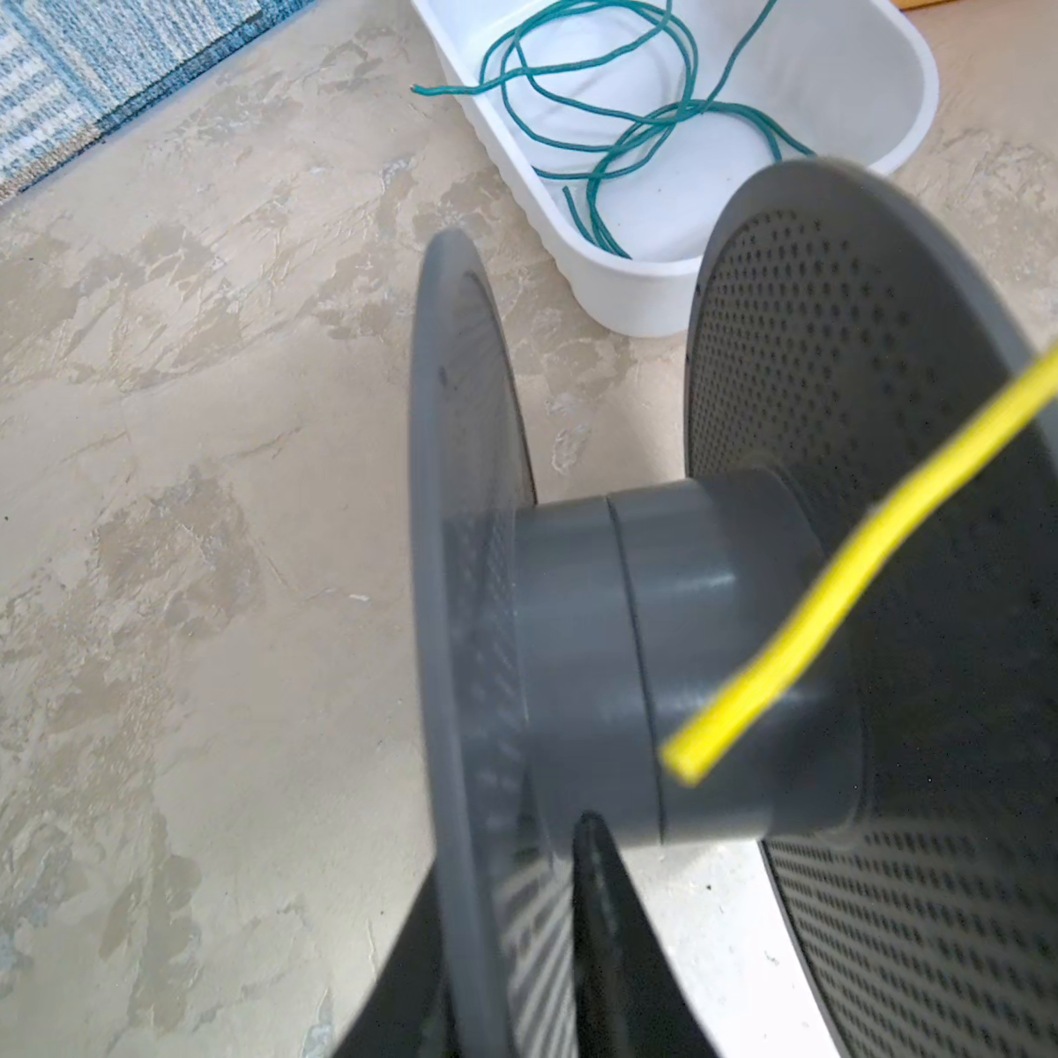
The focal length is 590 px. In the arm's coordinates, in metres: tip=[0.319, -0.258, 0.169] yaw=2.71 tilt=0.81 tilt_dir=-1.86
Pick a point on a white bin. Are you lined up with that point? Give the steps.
White bin: pixel (837, 71)
Going straight down, the gripper lands at: (578, 782)
Offset right in the image ≈ 0.130 m
Offset up in the image ≈ 0.281 m
Image right, in the arm's axes = (cos(yaw), sin(yaw)) = (cos(2.71), sin(2.71)) = (-0.908, 0.418)
Image up, in the arm's axes = (-sin(yaw), cos(yaw)) = (-0.418, -0.908)
Move = offset right * image right + offset up * image up = 0.130 * (-0.908, 0.418) + 0.281 * (-0.418, -0.908) = (-0.235, -0.201) m
Target = tip + move = (0.319, -0.258) + (-0.235, -0.201) = (0.084, -0.459) m
Length of the move = sqrt((-0.235)^2 + (-0.201)^2) = 0.309 m
Lined up (within 0.02 m)? 0.309 >= 0.02, so no
